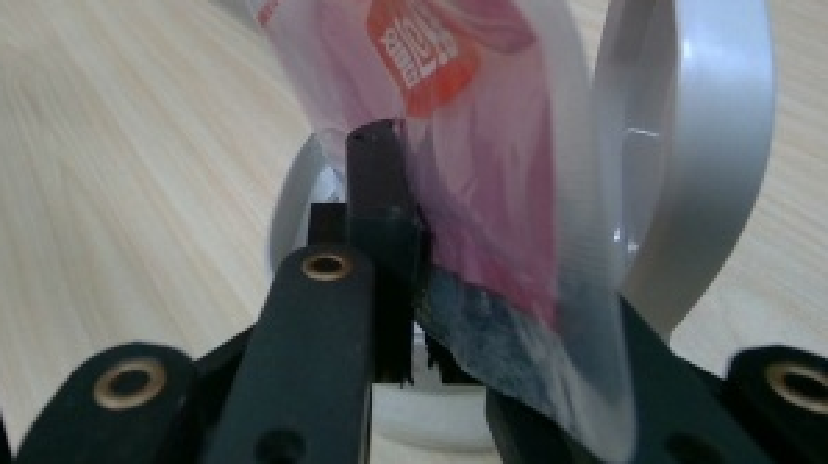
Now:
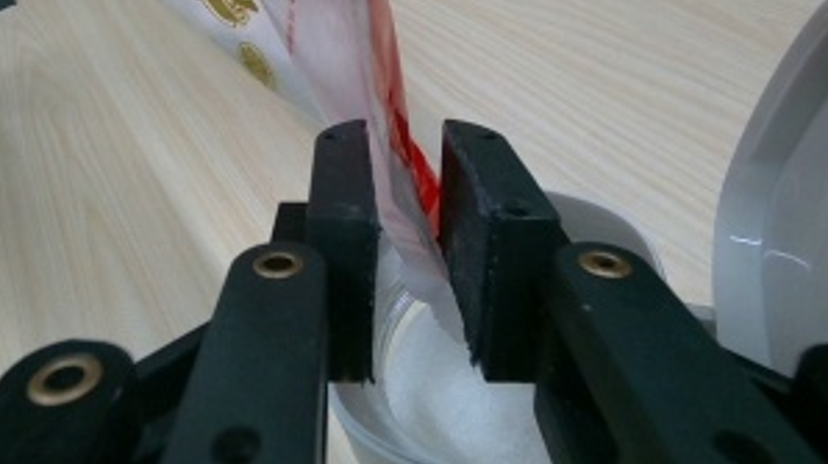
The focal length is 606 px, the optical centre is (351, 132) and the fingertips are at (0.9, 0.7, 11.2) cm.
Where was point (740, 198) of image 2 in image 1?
[606, 93]
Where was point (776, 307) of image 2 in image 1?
[632, 175]
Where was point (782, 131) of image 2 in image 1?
[627, 36]
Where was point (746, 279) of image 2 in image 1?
[611, 157]
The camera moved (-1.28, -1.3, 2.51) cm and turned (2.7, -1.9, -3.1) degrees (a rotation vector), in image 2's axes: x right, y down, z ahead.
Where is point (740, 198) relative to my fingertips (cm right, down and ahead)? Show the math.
In image 1: (606, 93)
Lens distortion: small
Without the rotation = (606, 93) rotated by (-2.7, 1.9, 3.1) degrees = (631, 136)
Parallax in x = 631 − 740 = -109 px
Pixels from centre = 631 − 351 = 280 px
Depth = (focal length × move right − pixels from centre × move ahead) ÷ parallax = (606 × (-1.28) − 280 × 2.51) ÷ (-109) = (-775.68 − 702.8) ÷ (-109) = -1478.48 ÷ (-109) = 13.6 cm
Right of the camera = (x − centre x) × depth ÷ focal length = (740 − 351) × 13.6 ÷ 606 = 8.7 cm
Down from the camera = (y − centre y) × depth ÷ focal length = (198 − 132) × 13.6 ÷ 606 = 1.5 cm
Offset = (right, down, depth) − fingertips = (8.7, 1.5, 13.6) − (0.9, 0.7, 11.2) = (7.8, 0.8, 2.4) cm
Between the fingers? no
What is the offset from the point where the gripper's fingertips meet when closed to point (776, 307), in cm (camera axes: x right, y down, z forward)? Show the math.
In image 1: (632, 175)
Lens distortion: small
Without the rotation = (632, 175) rotated by (-2.7, 1.9, 3.1) degrees = (655, 221)
Parallax in x = 655 − 776 = -121 px
Pixels from centre = 655 − 351 = 304 px
Depth = (focal length × move right − pixels from centre × move ahead) ÷ parallax = (606 × (-1.28) − 304 × 2.51) ÷ (-121) = (-775.68 − 763.04) ÷ (-121) = -1538.72 ÷ (-121) = 12.7 cm
Right of the camera = (x − centre x) × depth ÷ focal length = (776 − 351) × 12.7 ÷ 606 = 8.9 cm
Down from the camera = (y − centre y) × depth ÷ focal length = (307 − 132) × 12.7 ÷ 606 = 3.7 cm
Offset = (right, down, depth) − fingertips = (8.9, 3.7, 12.7) − (0.9, 0.7, 11.2) = (8.0, 3.0, 1.5) cm
Between the fingers? no
